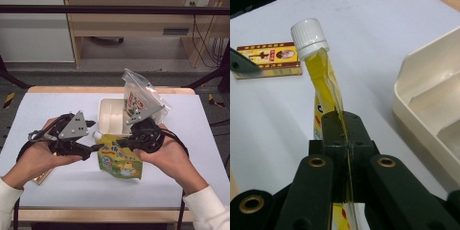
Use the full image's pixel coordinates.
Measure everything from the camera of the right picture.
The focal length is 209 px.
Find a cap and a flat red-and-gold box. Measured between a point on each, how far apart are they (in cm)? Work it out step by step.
Cap: pixel (310, 36), depth: about 10.2 cm
Flat red-and-gold box: pixel (268, 59), depth: about 35.7 cm
Difference in the image plane: about 10.0 cm
Depth difference = 35.7 - 10.2 = 25.5 cm
Distance = sqrt(difference in the image plane^2 + depth difference^2) = sqrt(10.0^2 + 25.5^2) = 27.4 cm
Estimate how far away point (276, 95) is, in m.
0.348
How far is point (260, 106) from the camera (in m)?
0.340
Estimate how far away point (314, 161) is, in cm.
7.1
